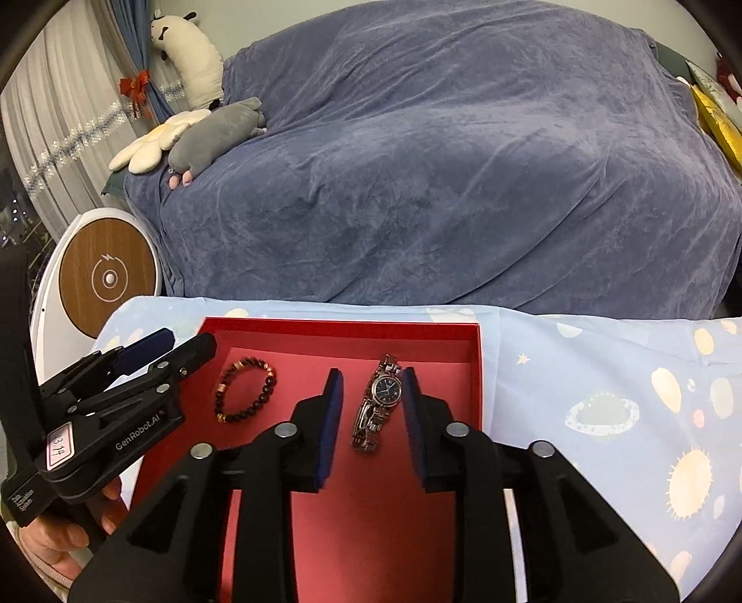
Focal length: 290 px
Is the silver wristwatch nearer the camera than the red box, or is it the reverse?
The red box.
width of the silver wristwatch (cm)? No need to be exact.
2cm.
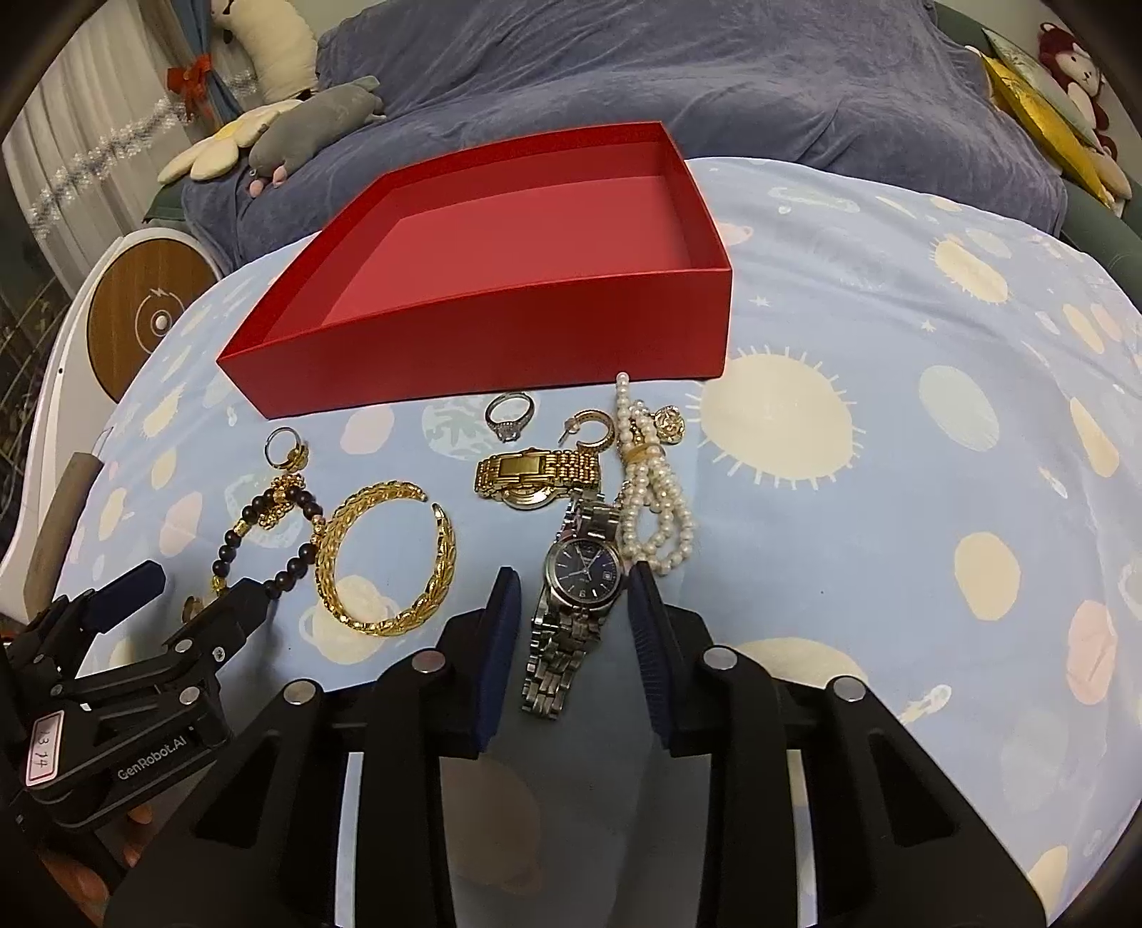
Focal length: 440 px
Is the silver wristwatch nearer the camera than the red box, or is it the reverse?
The silver wristwatch.
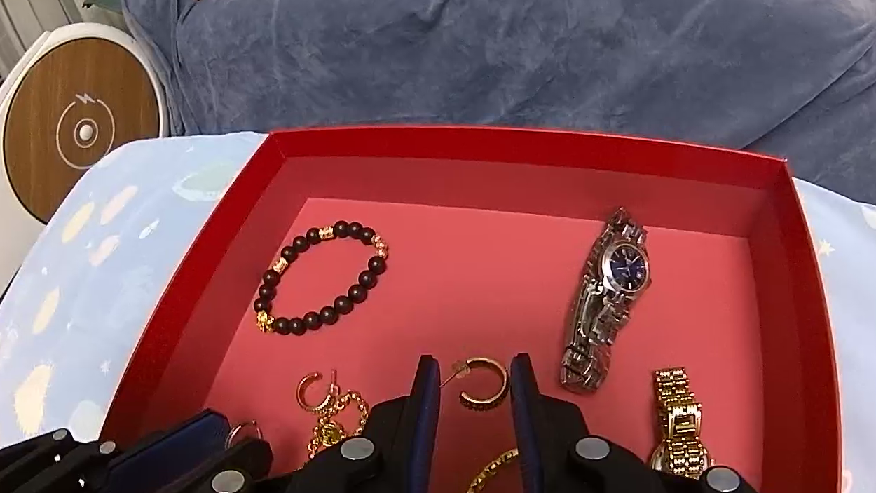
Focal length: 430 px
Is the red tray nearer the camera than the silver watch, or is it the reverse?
The silver watch.
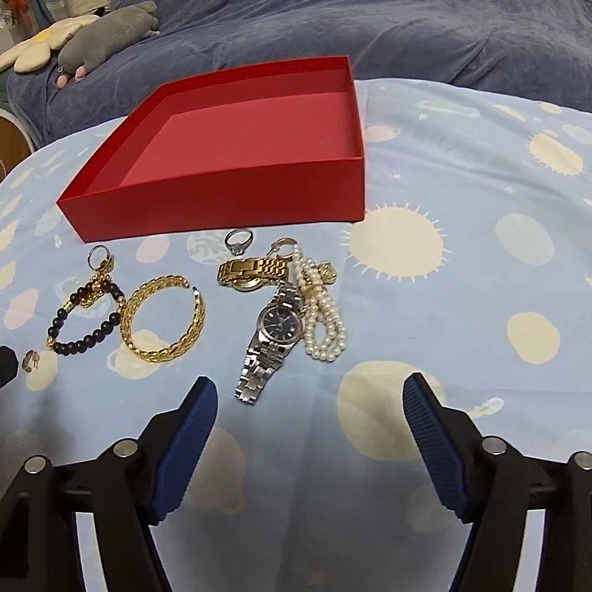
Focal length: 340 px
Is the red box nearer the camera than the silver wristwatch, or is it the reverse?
The silver wristwatch.
